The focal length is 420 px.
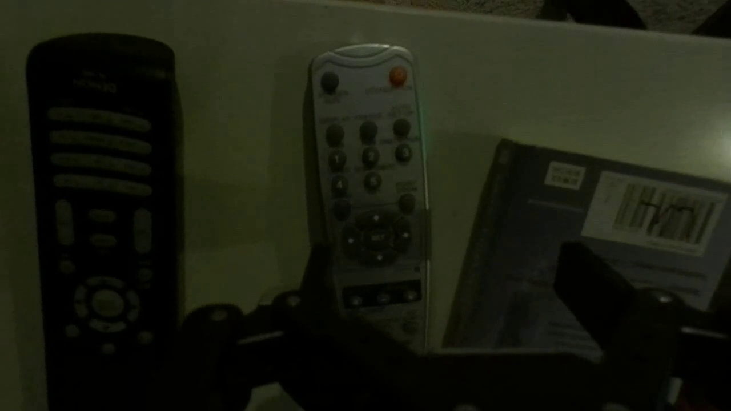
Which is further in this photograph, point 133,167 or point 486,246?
point 486,246

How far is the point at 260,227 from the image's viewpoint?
18.0 cm

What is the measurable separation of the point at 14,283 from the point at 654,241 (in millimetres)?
271

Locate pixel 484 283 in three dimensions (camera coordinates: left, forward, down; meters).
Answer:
(-0.049, 0.177, 0.032)

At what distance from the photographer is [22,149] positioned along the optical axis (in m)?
0.165

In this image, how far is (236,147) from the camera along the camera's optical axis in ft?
0.561

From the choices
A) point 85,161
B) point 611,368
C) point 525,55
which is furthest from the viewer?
point 525,55

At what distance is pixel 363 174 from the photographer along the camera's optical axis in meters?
0.164

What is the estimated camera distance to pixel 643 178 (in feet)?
0.546

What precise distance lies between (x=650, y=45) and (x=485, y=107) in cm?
7.6

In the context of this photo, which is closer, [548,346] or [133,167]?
[133,167]

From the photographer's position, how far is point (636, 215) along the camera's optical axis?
171 millimetres

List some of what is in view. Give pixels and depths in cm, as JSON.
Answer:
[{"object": "black remote", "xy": [109, 217], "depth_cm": 15.9}, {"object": "blue-grey book", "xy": [548, 222], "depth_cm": 16.9}, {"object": "white counter", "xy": [245, 171], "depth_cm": 17.4}, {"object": "grey remote control", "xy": [374, 197], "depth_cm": 16.6}]

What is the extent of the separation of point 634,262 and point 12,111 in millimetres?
256

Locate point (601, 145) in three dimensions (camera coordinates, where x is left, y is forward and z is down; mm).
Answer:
(-105, 188, -28)

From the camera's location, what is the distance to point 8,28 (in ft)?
0.503

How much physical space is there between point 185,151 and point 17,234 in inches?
3.10

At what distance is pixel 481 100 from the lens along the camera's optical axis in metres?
0.178
